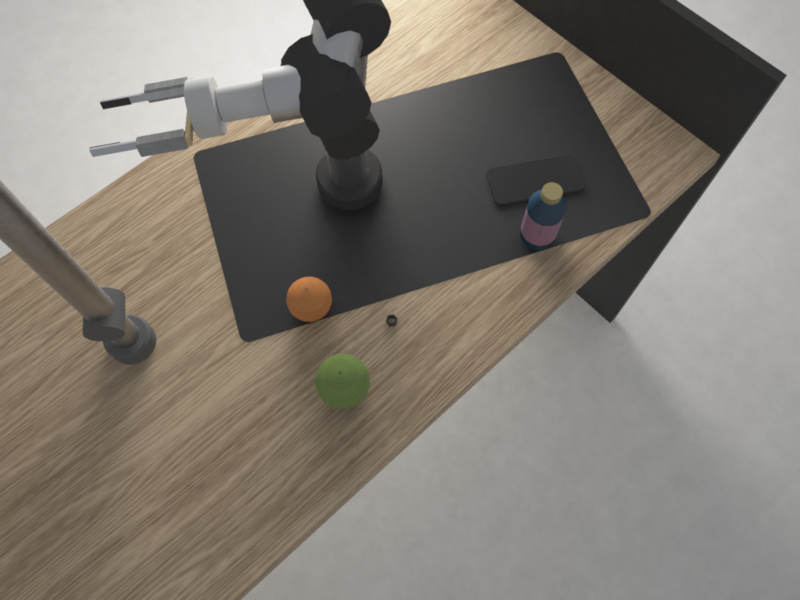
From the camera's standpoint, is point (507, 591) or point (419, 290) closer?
point (419, 290)

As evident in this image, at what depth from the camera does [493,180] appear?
3.831 feet

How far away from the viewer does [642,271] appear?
1599mm

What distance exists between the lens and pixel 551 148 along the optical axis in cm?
120.2

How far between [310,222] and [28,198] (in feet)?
4.34

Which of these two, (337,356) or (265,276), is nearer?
(337,356)

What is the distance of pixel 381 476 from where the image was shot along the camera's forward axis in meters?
1.72

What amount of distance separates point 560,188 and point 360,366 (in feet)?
1.27

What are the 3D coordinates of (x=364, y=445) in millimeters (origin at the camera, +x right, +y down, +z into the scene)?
(-51, 209, 999)

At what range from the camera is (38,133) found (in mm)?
2153

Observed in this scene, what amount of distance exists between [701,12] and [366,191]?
1774 millimetres

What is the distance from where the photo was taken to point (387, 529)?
1668 mm

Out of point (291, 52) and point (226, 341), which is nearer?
point (291, 52)

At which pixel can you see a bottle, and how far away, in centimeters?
(543, 217), 103.9 centimeters

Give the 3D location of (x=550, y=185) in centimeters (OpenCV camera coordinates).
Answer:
(22.0, -16.7, 102.1)

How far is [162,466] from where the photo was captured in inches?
39.01

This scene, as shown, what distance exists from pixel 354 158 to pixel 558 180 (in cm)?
35.0

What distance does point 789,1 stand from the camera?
2.33m
